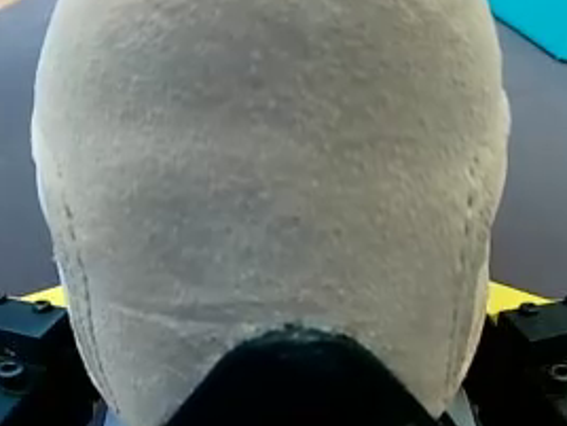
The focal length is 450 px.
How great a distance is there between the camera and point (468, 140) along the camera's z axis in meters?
0.06

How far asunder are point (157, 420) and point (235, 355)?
2.2cm

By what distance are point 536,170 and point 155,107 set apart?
20.5 centimetres

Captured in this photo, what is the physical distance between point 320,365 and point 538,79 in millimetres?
317

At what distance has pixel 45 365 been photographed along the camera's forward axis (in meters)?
0.07

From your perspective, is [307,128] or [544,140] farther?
[544,140]

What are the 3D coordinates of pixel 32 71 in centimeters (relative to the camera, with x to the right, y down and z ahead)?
(-20.4, -10.4, 30.6)

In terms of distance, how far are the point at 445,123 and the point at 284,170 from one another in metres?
0.02

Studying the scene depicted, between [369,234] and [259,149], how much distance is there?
0.057 feet

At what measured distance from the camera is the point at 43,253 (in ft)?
0.52

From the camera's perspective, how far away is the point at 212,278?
0.06 meters

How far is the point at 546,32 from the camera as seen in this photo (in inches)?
12.92

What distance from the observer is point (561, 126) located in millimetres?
231

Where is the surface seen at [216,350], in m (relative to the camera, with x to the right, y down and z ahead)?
(-0.009, 0.019, 0.058)

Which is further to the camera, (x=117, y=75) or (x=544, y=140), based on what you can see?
(x=544, y=140)

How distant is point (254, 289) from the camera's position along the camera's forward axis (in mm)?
56

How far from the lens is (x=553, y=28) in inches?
12.53

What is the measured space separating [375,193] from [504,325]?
48 mm

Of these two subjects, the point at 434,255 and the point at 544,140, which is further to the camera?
the point at 544,140

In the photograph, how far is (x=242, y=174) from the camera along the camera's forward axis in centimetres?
5.2

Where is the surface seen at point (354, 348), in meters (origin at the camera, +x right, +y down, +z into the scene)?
(0.009, 0.018, 0.058)
